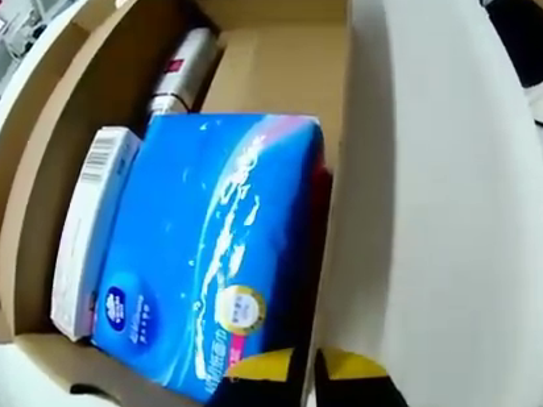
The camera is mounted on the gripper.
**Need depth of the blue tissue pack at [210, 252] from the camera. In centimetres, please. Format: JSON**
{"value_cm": 10.7}

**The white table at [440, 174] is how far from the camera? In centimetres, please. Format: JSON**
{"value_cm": 15.4}

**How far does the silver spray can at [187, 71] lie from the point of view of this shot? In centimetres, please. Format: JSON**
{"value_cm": 19.0}

